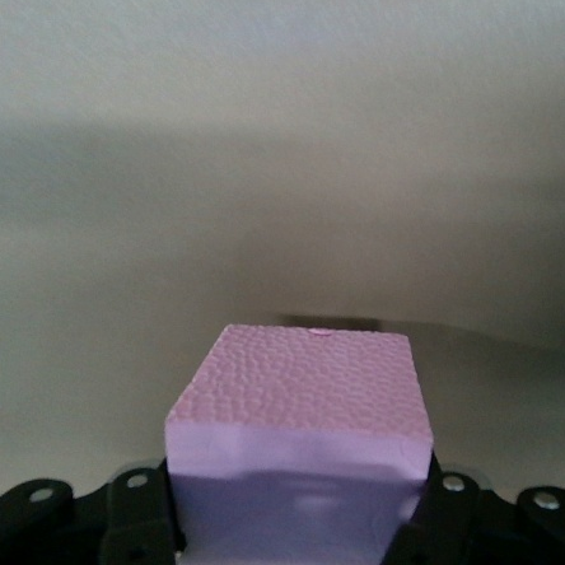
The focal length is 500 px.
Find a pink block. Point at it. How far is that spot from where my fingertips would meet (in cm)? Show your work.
Where the fingertips would meet: at (309, 451), depth ~ 16.4 cm
Pink block: at (300, 434), depth ~ 10.5 cm
Ahead = object depth - fingertip depth = 10.5 - 16.4 = -5.9 cm
Right of the fingertips ~ 0.2 cm
Down from the fingertips ~ -2.6 cm
Straight-line distance = sqrt(ahead**2 + right**2 + down**2) = sqrt((-5.9)**2 + 0.2**2 + (-2.6)**2) = 6.5 cm
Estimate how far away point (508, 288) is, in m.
0.17
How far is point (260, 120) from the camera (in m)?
0.16
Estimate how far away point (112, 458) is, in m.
0.21
